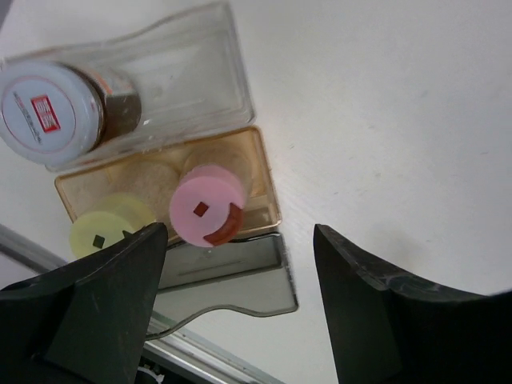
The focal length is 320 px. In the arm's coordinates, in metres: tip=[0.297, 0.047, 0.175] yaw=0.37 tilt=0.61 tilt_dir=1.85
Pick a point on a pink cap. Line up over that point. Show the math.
Pink cap: pixel (209, 199)
Spot straight below the gripper: (237, 200)
Error right in the image ≈ -0.018 m
Error up in the image ≈ 0.001 m
Image right, in the arm's axes = (cos(yaw), sin(yaw)) = (cos(0.37), sin(0.37)) = (0.932, 0.362)
Image up, in the arm's axes = (-sin(yaw), cos(yaw)) = (-0.362, 0.932)
Move = error right × image right + error up × image up = -0.018 × (0.932, 0.362) + 0.001 × (-0.362, 0.932) = (-0.017, -0.006) m
Target = tip + move = (0.297, 0.047) + (-0.017, -0.006) = (0.280, 0.041) m
Distance to move = √((-0.017)² + (-0.006)²) = 0.018 m
Lined up before moving (within 0.02 m)? 0.018 < 0.02, so yes
